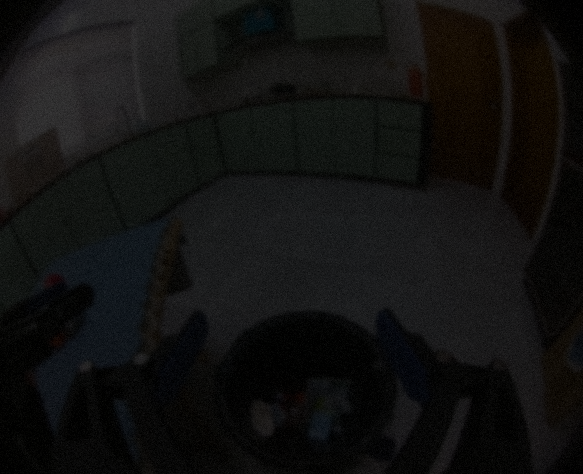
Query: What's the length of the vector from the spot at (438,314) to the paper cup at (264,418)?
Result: 745 mm
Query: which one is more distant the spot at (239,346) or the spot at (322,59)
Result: the spot at (322,59)
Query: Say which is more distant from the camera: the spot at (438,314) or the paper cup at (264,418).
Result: the spot at (438,314)
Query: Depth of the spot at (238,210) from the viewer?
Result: 1628 mm
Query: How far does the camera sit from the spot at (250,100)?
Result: 1991 mm
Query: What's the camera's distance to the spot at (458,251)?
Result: 1001 mm
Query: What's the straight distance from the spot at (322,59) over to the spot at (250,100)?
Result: 897 mm
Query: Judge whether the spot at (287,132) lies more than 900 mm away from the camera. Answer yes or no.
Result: yes
